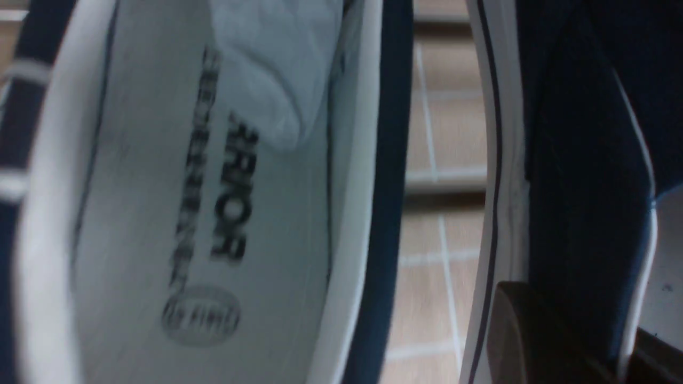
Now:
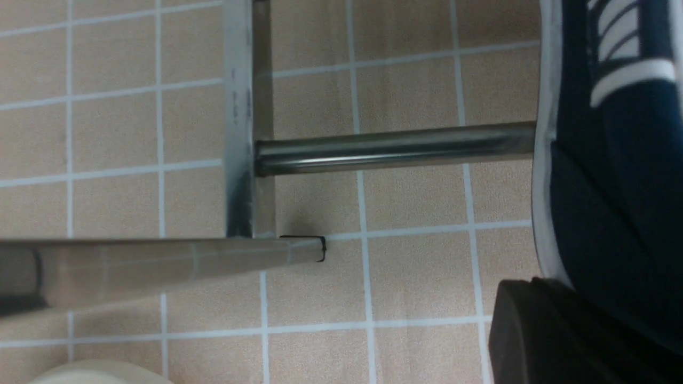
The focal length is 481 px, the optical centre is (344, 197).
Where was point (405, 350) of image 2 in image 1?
out of view
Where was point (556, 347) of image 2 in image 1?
on the gripper
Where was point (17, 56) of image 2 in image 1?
out of view
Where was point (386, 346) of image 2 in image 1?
out of view
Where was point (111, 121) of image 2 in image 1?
out of view
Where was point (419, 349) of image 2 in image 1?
out of view
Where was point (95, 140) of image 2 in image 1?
out of view
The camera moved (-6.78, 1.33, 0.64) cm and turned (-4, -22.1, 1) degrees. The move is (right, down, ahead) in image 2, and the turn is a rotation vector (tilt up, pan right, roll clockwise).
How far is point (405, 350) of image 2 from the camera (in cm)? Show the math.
Same point in image 1: out of view, so can't triangulate
Estimated depth ~ 21.0 cm
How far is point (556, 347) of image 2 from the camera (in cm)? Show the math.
Same point in image 1: it moves with the camera, so can't triangulate
Estimated depth ~ 8.8 cm
